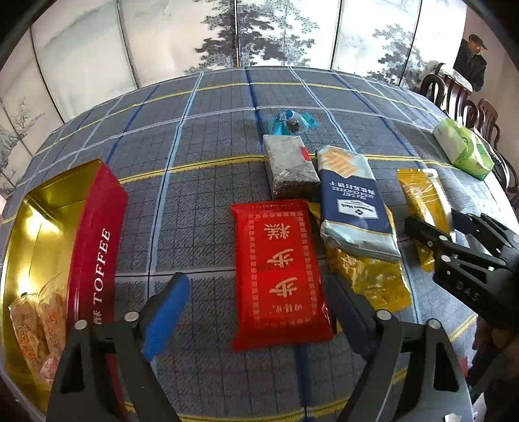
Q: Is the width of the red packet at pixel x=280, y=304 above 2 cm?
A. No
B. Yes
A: B
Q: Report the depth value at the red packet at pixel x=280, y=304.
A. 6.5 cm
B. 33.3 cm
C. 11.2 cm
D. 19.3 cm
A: C
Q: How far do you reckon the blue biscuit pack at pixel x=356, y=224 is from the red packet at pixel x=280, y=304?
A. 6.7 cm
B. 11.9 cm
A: A
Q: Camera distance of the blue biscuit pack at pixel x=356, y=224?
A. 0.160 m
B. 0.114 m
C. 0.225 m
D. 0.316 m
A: B
